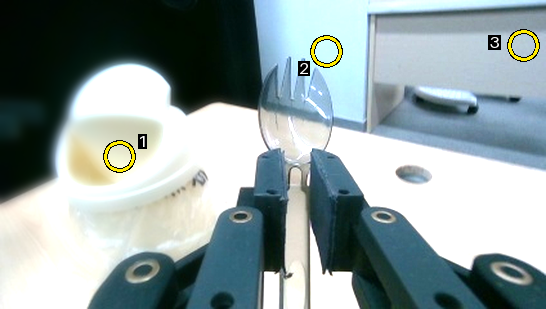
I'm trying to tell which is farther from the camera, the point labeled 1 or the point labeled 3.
point labeled 3
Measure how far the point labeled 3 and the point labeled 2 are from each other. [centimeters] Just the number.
87.2
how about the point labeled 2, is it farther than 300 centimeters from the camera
No.
